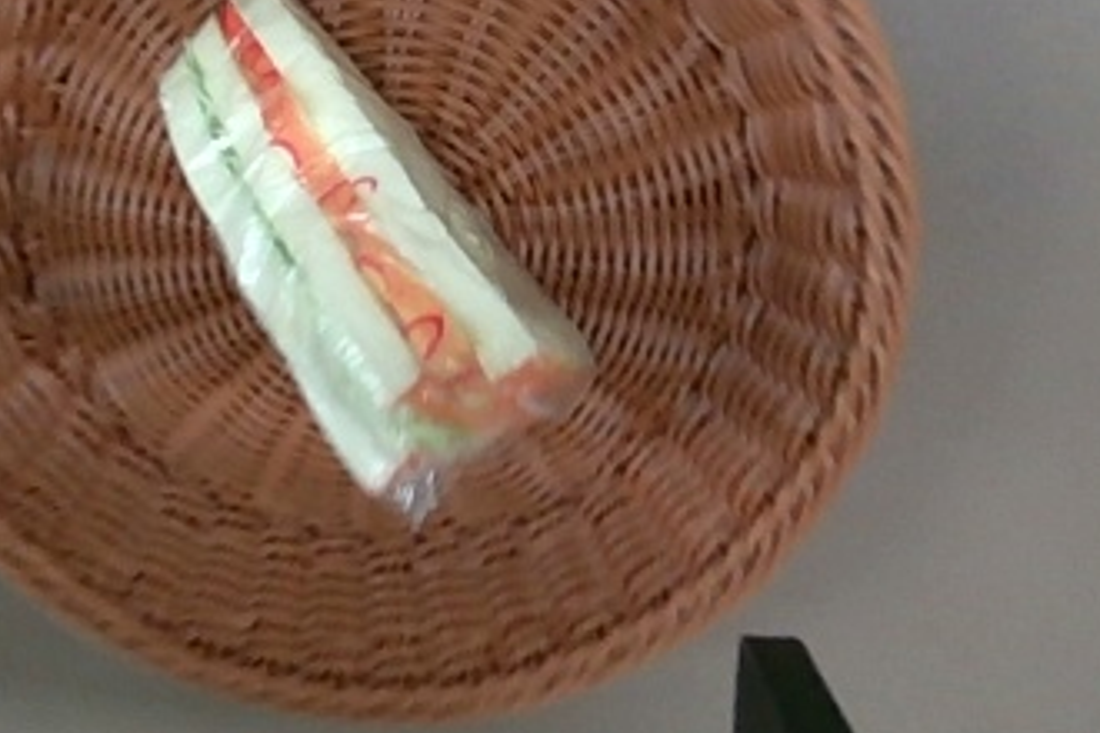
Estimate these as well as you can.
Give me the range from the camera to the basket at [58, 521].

Roughly 39.4 centimeters

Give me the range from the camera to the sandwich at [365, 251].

Roughly 30.1 centimeters

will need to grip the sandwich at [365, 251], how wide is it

Roughly 5.8 centimeters

